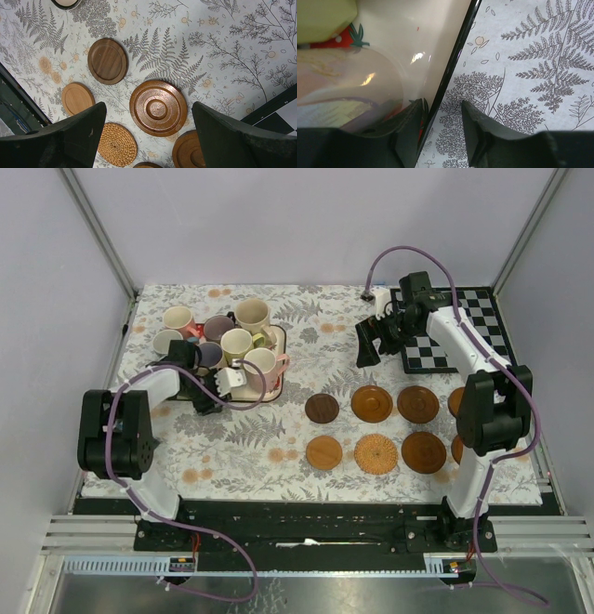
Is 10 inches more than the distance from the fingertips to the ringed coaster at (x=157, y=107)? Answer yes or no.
Yes
